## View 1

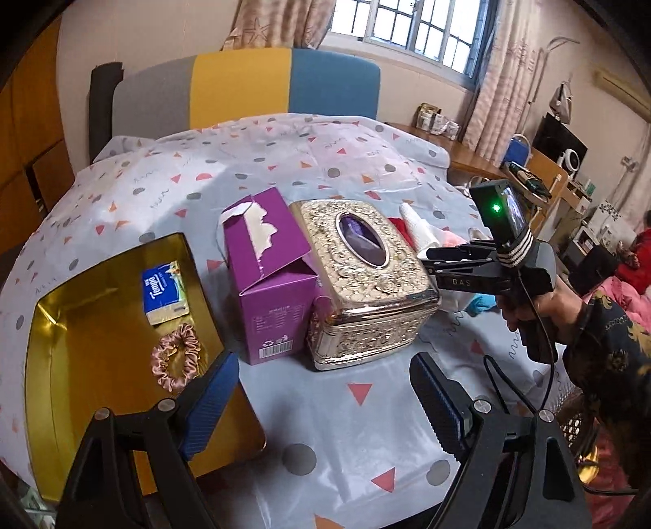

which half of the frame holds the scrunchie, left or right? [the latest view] Left
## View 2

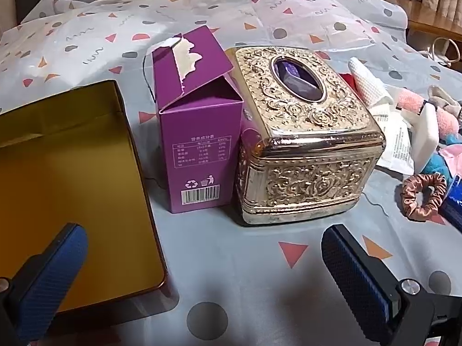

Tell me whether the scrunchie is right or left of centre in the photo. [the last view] Right
